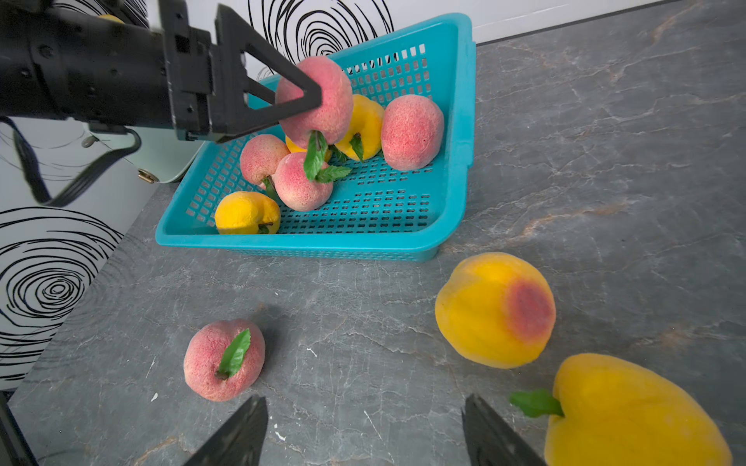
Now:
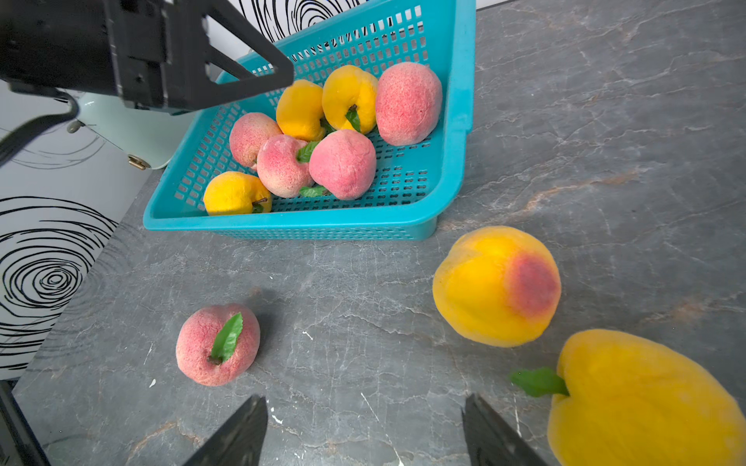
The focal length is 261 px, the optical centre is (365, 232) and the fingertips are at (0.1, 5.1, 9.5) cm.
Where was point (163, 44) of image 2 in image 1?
[209, 78]
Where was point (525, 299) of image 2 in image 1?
[522, 323]
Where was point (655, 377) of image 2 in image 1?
[642, 400]
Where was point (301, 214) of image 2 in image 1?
[309, 236]
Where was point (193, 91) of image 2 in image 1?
[233, 117]
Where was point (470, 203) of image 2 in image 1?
[470, 227]
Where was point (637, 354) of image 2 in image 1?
[626, 379]
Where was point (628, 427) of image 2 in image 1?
[618, 448]
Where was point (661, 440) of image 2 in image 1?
[648, 460]
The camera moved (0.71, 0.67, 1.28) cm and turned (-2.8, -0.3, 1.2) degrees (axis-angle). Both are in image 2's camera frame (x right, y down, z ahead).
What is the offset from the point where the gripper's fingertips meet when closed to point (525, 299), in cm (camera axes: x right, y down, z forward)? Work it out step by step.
Same point in image 1: (522, 323)
Lens distortion: small
With the camera's turn undone = (522, 323) rotated by (2.8, 0.3, -1.2) degrees = (523, 306)
Disparity in y = 306 - 299 = 7 px, too small to triangulate
Estimated depth ~ 14.9 cm
Right of the camera ~ 9.1 cm
Down from the camera ~ 3.6 cm
Offset = (right, down, depth) - fingertips = (9.1, 3.6, 14.9) - (0.1, 5.1, 9.5) = (9.0, -1.5, 5.4) cm
Would closing now pinch that exact spot? no
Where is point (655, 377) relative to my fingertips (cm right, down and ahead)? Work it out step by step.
Same point in image 1: (642, 400)
Lens distortion: small, but non-square pixels can throw off triangulation
Estimated depth ~ 11.5 cm
Right of the camera ~ 12.8 cm
Down from the camera ~ 6.0 cm
Offset = (right, down, depth) - fingertips = (12.8, 6.0, 11.5) - (0.1, 5.1, 9.5) = (12.7, 0.9, 2.0) cm
Would closing now pinch that exact spot? no
